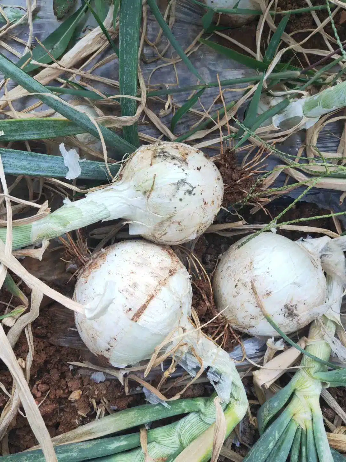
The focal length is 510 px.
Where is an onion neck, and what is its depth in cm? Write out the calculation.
Pixel: (216, 365)
Endpoints: (184, 325), (246, 409)
Size in pixels = sqrt((246 - 184)**2 + (409 - 325)**2) = 104 px
Real size ~ 8.1 cm
Distance = focal length * real size / size in pixels = 510 * 8.1 / 104 = 39.7 cm
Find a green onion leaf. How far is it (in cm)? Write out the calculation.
Pixel: (53, 43)
Endpoints: (25, 70), (85, 11)
Size in pixels = sqrt((85 - 25)**2 + (70 - 11)**2) = 84 px
Real size ~ 7.0 cm
Distance = focal length * real size / size in pixels = 510 * 7.0 / 84 = 42.5 cm
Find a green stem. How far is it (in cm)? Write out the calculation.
Pixel: (132, 420)
Endpoints: (52, 439), (208, 399)
Size in pixels = sqrt((208 - 52)**2 + (439 - 399)**2) = 161 px
Real size ~ 12.6 cm
Distance = focal length * real size / size in pixels = 510 * 12.6 / 161 = 39.9 cm
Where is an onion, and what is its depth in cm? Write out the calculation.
Pixel: (144, 198)
Endpoints: (0, 237), (221, 178)
Size in pixels = sqrt((221 - 0)**2 + (237 - 178)**2) = 229 px
Real size ~ 17.0 cm
Distance = focal length * real size / size in pixels = 510 * 17.0 / 229 = 37.9 cm
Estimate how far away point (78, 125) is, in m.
0.381
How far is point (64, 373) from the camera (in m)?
0.427
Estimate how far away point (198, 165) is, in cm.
38.0
